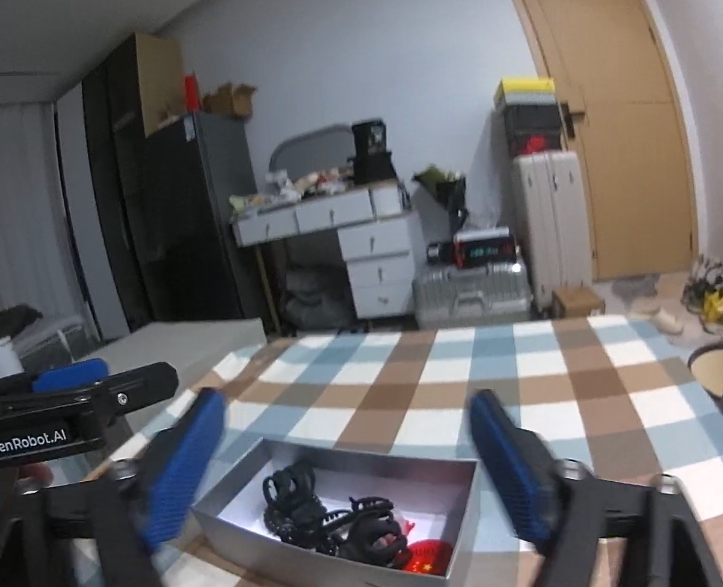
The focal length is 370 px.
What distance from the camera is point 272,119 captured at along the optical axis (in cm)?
218.8

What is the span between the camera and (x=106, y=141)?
7.012 feet

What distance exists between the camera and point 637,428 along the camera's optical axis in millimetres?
264

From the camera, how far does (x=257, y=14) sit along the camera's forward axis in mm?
1973

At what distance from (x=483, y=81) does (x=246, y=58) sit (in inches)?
62.32

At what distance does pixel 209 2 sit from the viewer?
6.610 ft

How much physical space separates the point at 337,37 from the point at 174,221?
1535mm

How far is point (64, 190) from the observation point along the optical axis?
7.886ft

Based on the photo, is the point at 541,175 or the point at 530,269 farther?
the point at 530,269

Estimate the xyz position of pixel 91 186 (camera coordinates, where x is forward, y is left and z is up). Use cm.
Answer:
(230.8, 216.4, 86.7)

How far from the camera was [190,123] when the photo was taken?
1.80 m

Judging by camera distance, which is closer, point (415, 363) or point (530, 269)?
point (415, 363)

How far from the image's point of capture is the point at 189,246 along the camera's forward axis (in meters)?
2.07

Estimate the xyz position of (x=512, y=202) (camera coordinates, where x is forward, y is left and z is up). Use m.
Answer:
(1.921, -0.849, 0.509)

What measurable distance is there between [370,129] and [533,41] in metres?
1.15

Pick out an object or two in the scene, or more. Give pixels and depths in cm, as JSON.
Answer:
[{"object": "shallow grey cardboard box", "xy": [339, 561], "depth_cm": 16.0}, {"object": "tan wooden door", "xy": [622, 128], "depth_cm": 157.0}, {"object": "white drawered dressing table", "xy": [375, 240], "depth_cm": 174.4}]

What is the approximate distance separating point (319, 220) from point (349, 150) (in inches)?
21.86

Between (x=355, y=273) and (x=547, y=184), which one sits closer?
(x=547, y=184)
